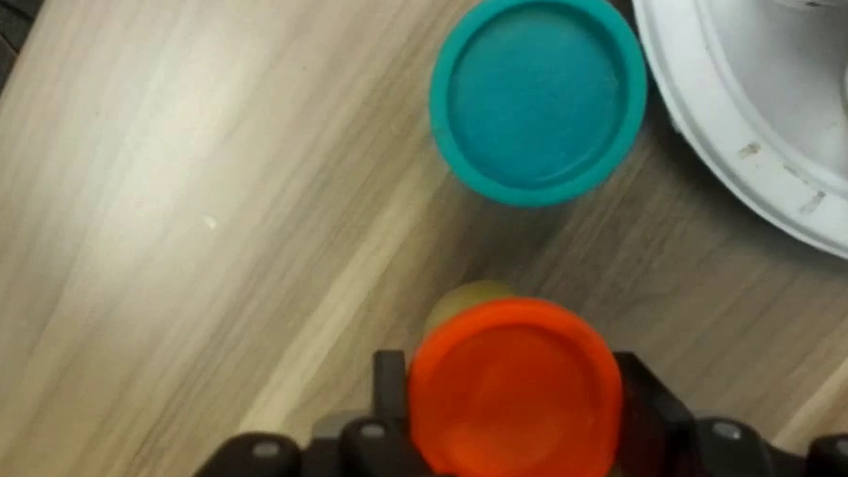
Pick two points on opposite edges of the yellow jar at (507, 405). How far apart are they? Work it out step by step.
Real size ~ 4.9 cm
Edge pixels: (410, 369), (617, 447)
Size in pixels = sqrt((617 - 410)**2 + (447 - 369)**2) = 221 px
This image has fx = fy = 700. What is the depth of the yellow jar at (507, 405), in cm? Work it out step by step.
Depth = focal length * real size / size in pixels = 700 * 4.9 / 221 = 15.5 cm
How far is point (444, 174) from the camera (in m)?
0.222
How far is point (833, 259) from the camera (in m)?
0.231
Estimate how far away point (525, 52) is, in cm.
16.4
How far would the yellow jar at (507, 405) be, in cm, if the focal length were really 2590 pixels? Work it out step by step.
Depth = focal length * real size / size in pixels = 2590 * 4.9 / 221 = 57.4 cm
